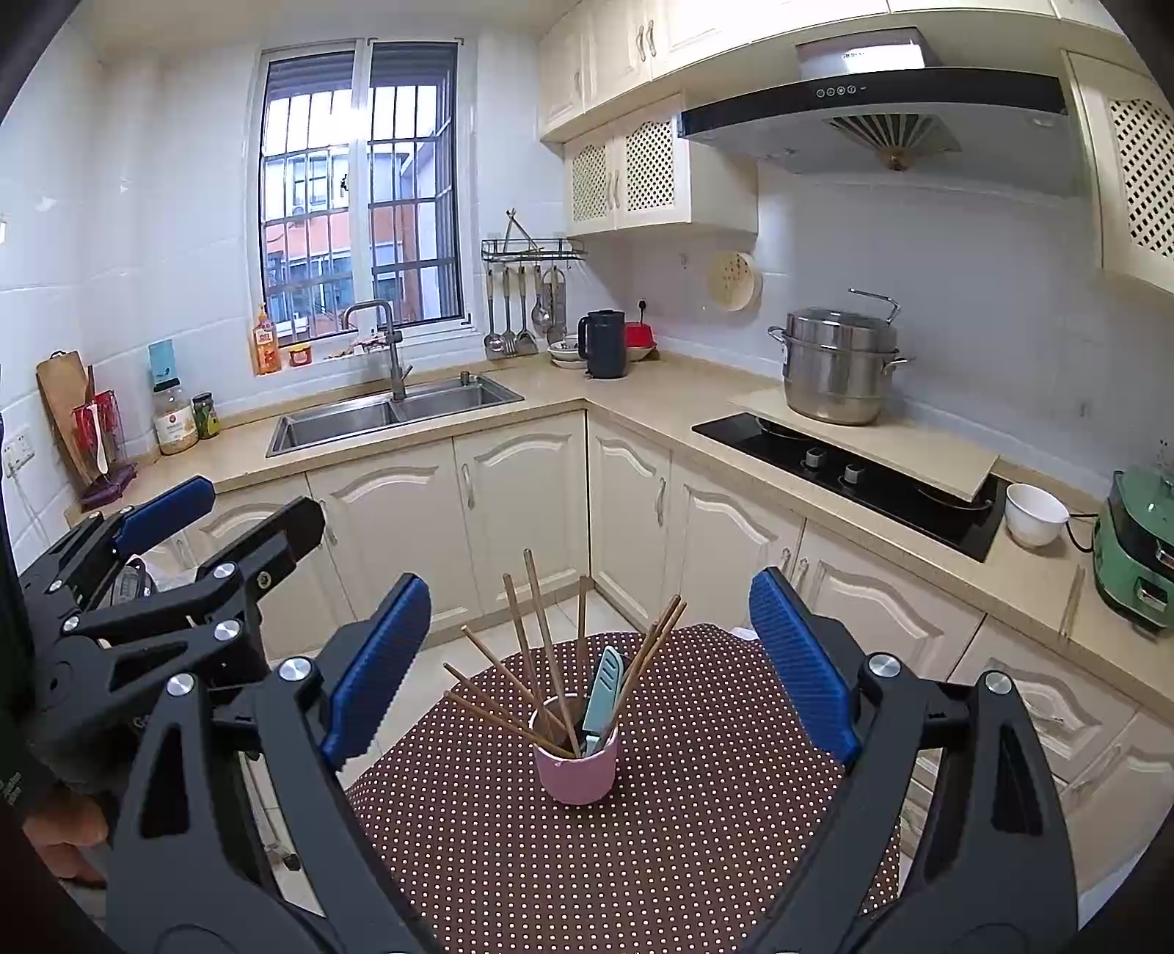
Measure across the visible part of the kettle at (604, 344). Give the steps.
Real span ≈ 17.7 cm
Endpoints: (577, 347), (626, 342)
Apparent span = sqrt((626 - 577)^2 + (347 - 342)^2) = 49 px
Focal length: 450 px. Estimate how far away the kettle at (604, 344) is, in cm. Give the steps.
Distance from the camera = focal length * real span / apparent span = 450 * 17.7 / 49 = 162.6 cm
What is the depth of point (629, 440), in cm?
125.1
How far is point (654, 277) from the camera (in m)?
1.712
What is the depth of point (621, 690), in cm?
37.2
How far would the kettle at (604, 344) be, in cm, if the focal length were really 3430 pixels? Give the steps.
Distance from the camera = focal length * real span / apparent span = 3430 * 17.7 / 49 = 1239.0 cm
